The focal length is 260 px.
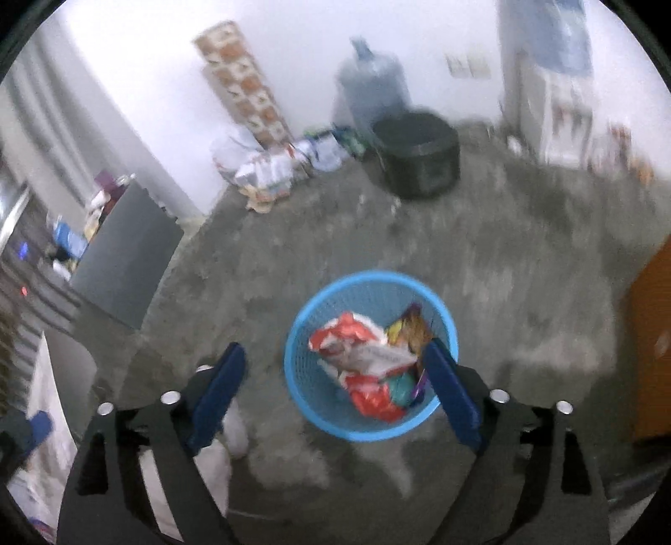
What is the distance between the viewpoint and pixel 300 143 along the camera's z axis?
39.13 inches

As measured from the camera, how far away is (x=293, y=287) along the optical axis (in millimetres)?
720

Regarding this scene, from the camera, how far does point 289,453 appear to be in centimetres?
47.8

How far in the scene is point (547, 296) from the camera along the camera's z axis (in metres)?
0.456

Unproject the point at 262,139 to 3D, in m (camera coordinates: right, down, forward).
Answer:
(-0.357, -0.695, 1.147)

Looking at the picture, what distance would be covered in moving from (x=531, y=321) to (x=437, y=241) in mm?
321

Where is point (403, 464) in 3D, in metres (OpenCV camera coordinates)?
(0.139, 0.368, 0.397)

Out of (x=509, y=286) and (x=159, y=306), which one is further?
(x=159, y=306)

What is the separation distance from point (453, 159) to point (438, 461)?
2.453 ft

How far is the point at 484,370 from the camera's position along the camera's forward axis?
43.8 cm

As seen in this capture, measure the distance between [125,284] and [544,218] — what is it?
5.060ft

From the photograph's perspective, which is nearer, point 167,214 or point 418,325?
point 418,325

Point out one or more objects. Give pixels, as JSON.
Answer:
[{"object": "teal bag", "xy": [401, 388]}, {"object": "red wrapper", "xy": [369, 398]}]

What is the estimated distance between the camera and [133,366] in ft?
2.611

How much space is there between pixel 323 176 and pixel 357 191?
0.194 meters

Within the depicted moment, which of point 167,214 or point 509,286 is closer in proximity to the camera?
point 509,286

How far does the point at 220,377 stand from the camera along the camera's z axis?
0.089 m

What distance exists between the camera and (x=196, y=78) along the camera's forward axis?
2.891 feet
